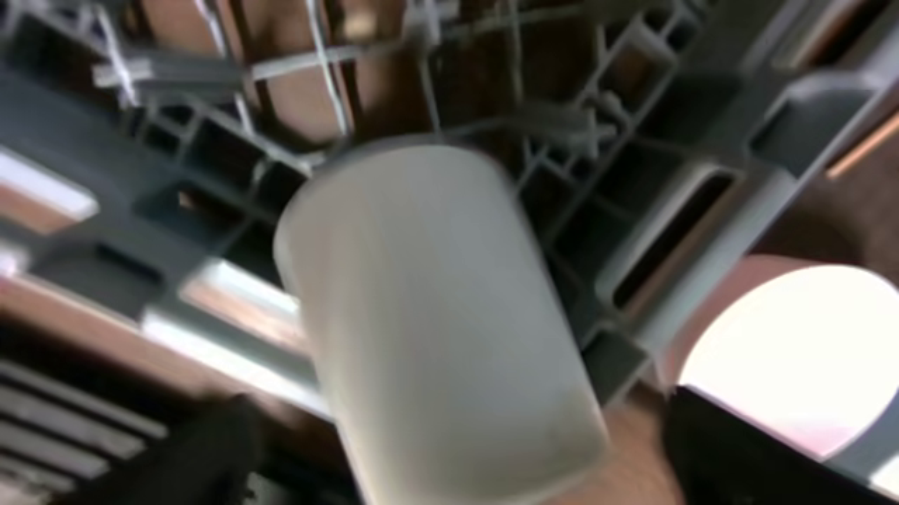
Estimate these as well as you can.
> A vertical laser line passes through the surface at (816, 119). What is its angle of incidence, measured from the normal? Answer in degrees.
80
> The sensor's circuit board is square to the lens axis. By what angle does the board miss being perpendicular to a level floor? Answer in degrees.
68
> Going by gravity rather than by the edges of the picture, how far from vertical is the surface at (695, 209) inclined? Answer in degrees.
11
